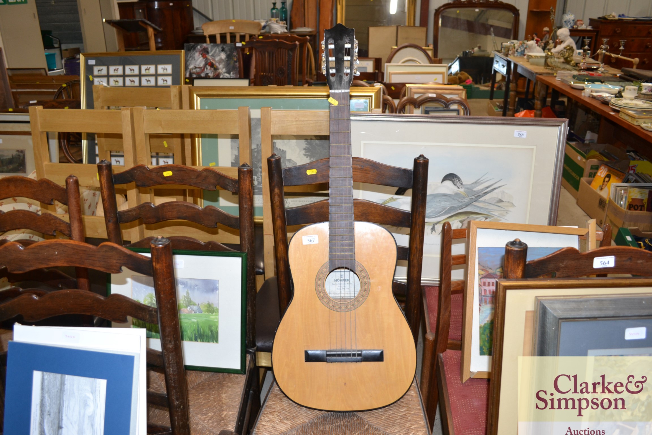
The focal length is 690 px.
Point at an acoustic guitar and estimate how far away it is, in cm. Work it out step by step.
Pixel: (342, 285)
Opposite edges: (340, 24), (345, 410)
Span in pixels = √((345 − 340)² + (410 − 24)²) = 386 px
Real span ≈ 97.1 cm
Distance from the camera = focal length × real span / span in pixels = 690 × 97.1 / 386 = 173.6 cm
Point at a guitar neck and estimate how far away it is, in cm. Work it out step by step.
Pixel: (340, 186)
Opposite edges: (340, 91), (341, 267)
Span in pixels = √((341 − 340)² + (267 − 91)²) = 176 px
Real span ≈ 44.1 cm
Distance from the camera = focal length × real span / span in pixels = 690 × 44.1 / 176 = 172.9 cm
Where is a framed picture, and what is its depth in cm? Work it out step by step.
Pixel: (466, 170)
Opposite edges: (355, 154), (560, 176)
Span in pixels = √((560 − 355)² + (176 − 154)²) = 206 px
Real span ≈ 66.0 cm
Distance from the camera = focal length × real span / span in pixels = 690 × 66.0 / 206 = 221.1 cm
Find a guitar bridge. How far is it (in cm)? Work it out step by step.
Pixel: (343, 356)
Opposite edges: (305, 356), (383, 355)
Span in pixels = √((383 − 305)² + (356 − 355)²) = 78 px
Real span ≈ 19.4 cm
Distance from the camera = focal length × real span / span in pixels = 690 × 19.4 / 78 = 171.6 cm
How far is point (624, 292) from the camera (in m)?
1.35
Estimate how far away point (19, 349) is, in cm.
141.1
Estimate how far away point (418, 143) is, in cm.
220.5
